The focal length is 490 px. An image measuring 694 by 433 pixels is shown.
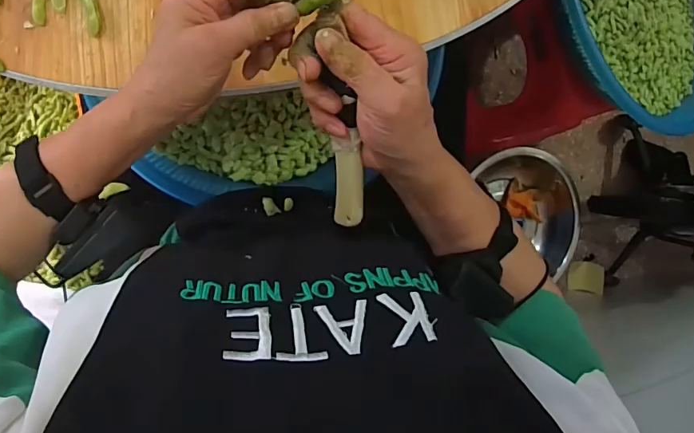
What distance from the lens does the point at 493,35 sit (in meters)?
1.217

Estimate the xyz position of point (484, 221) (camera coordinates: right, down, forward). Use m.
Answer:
(0.104, 0.008, 0.362)

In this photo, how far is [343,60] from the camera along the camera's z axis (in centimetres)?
28.3

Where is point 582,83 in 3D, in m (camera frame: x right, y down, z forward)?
(0.383, -0.179, 0.695)

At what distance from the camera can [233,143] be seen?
566mm

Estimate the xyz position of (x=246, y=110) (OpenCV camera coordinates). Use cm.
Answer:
(-11.9, -12.7, 56.6)

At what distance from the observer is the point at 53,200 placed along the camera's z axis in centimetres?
28.7

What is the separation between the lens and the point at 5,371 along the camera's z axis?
20.3 centimetres

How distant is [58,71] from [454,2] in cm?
34.7

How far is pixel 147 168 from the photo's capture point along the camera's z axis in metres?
0.493

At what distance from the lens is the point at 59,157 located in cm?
27.8

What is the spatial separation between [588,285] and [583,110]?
0.645 meters

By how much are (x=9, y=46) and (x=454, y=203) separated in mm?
386

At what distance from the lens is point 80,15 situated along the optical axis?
13.32 inches

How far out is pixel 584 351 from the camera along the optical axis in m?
0.324
